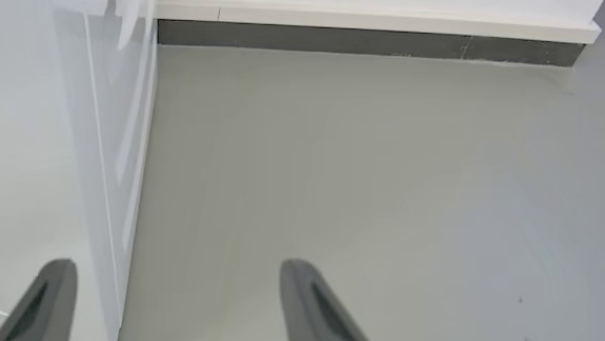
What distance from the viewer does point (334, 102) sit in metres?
0.839

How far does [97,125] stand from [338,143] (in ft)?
1.614

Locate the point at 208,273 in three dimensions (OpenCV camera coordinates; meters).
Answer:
(-0.103, 0.114, 0.574)

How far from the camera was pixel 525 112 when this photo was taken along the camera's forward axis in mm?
891

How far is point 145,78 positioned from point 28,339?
60.1 cm

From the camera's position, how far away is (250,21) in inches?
34.36

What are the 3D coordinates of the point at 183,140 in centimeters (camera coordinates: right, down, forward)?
(-16.6, -4.5, 73.0)

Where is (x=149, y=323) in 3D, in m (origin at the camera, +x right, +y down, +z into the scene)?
(-0.156, 0.158, 0.512)

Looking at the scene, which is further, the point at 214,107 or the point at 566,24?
the point at 566,24

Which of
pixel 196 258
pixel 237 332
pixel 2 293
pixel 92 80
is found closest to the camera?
pixel 92 80

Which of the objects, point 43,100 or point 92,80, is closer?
point 43,100

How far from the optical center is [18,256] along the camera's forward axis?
1.012 feet

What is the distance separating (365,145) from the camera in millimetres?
778

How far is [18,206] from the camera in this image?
0.277 m

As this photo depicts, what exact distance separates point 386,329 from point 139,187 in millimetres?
327

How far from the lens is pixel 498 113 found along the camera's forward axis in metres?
0.877

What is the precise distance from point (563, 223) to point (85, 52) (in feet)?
2.101

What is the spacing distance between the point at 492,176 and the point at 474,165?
0.027 m

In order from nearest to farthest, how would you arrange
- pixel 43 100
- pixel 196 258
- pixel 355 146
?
pixel 43 100 < pixel 196 258 < pixel 355 146

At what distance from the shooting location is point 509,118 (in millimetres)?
873

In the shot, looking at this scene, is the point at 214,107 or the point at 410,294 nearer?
the point at 410,294

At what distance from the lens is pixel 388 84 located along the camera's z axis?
0.894 m

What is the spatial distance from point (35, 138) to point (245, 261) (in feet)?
1.236
